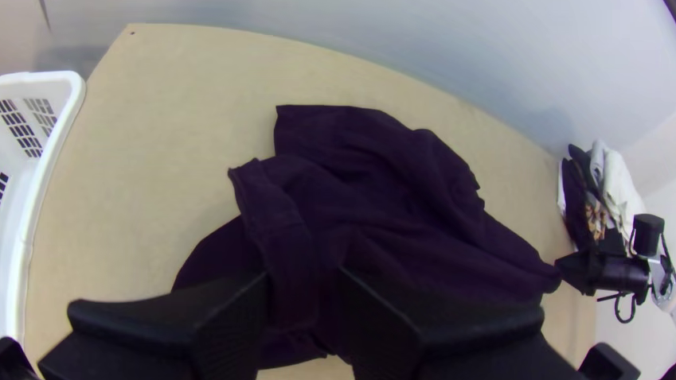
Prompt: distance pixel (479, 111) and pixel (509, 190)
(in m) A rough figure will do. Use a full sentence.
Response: Measured in 3D, the distance from pixel (479, 111) to pixel (509, 190) is 0.16 m.

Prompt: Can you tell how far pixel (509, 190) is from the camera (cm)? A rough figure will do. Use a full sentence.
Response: In camera coordinates, pixel (509, 190) has a depth of 42 cm.

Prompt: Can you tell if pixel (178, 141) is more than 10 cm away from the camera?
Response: yep

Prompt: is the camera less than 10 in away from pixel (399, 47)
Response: nope

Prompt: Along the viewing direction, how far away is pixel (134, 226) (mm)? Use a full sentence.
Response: Pixel (134, 226) sits 202 mm from the camera.

